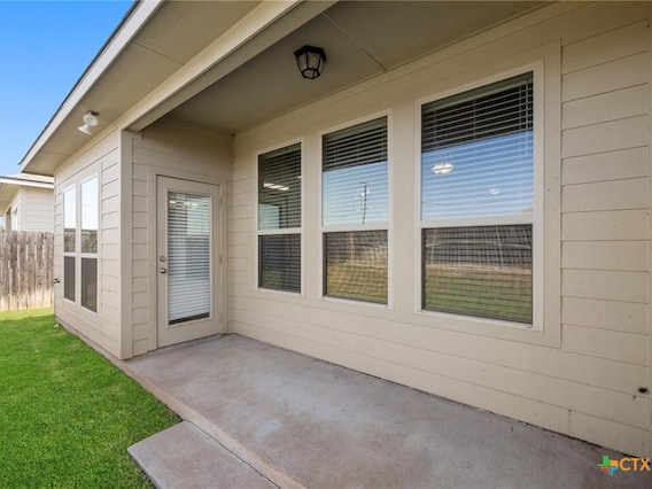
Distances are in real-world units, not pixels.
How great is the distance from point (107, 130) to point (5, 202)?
959 centimetres

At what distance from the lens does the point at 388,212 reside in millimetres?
2638

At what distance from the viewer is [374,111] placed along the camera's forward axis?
8.95 ft

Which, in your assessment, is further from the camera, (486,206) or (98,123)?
(98,123)

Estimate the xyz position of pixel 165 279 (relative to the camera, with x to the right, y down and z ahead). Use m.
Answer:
(-1.79, 0.39, 3.55)

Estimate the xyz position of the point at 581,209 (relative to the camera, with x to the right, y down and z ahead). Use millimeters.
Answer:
(1502, -205, 1826)

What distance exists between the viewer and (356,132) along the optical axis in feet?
9.56

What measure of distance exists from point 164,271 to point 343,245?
81.4 inches

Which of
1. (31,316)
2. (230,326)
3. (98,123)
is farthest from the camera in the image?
(31,316)

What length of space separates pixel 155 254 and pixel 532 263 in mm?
3513

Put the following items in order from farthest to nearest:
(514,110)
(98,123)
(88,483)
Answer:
(98,123)
(514,110)
(88,483)

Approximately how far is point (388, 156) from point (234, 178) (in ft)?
7.51

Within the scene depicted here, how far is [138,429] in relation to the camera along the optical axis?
6.92 ft

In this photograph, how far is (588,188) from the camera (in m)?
1.81

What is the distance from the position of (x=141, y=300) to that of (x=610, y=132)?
408cm

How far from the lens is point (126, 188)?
3251mm

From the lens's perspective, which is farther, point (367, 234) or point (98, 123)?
point (98, 123)

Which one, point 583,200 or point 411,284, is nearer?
point 583,200

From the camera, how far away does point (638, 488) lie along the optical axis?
1.46 meters

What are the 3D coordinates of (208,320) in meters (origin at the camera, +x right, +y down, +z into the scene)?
(-1.45, 0.95, 3.91)

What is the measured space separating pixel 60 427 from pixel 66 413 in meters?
0.19

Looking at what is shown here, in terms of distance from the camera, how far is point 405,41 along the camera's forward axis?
227 centimetres

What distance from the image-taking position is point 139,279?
334 cm
